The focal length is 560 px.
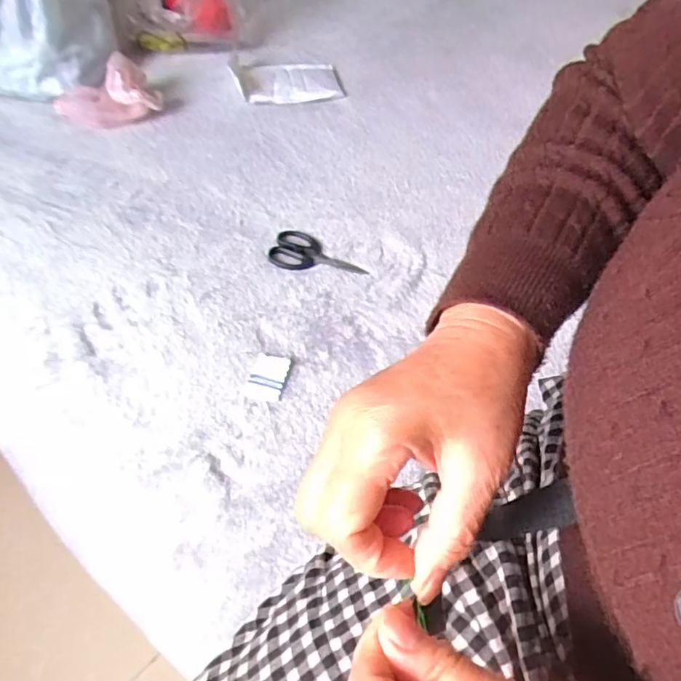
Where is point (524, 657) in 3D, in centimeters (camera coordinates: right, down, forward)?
(9.3, 16.0, 28.3)

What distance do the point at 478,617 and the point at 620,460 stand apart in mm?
154

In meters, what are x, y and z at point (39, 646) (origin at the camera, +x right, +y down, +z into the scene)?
(-0.475, 0.483, 0.887)

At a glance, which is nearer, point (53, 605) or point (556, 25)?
point (53, 605)

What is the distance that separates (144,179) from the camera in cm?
74.1

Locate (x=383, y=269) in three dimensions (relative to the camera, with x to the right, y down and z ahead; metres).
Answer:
(0.051, -0.084, 0.667)

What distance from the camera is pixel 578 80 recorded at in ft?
1.03

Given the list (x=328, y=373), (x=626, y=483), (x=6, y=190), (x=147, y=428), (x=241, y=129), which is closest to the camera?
(x=626, y=483)

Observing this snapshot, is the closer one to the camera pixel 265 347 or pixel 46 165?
pixel 265 347

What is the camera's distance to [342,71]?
0.93m

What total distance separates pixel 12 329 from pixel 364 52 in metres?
0.73

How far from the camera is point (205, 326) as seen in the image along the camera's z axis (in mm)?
584

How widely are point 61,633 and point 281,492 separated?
2.192 ft

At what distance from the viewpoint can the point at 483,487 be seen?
22.7 cm

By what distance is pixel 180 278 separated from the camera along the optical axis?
0.63 metres

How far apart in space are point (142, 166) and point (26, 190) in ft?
0.48

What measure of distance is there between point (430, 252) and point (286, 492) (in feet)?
1.14

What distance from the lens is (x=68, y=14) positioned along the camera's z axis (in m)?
0.85

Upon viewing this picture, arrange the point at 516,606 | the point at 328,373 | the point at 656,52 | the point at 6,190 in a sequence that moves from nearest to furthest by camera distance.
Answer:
the point at 656,52
the point at 516,606
the point at 328,373
the point at 6,190

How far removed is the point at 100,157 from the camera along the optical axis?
76.9 centimetres

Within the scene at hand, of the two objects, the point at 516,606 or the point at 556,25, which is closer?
the point at 516,606

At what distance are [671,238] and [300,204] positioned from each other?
582mm

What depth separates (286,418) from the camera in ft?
1.71
